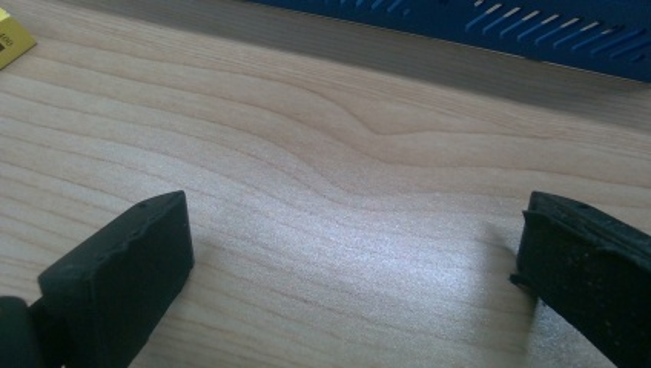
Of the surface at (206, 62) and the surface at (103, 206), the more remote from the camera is the surface at (206, 62).
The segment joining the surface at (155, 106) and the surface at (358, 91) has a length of 7.5 cm.
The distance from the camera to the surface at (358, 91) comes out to 12.5 cm.
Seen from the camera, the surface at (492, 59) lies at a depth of 13.1 cm.
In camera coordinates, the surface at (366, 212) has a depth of 10.3 cm.
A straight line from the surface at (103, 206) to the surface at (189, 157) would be 3.0 cm long.
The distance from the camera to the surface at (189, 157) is 11.2 cm.
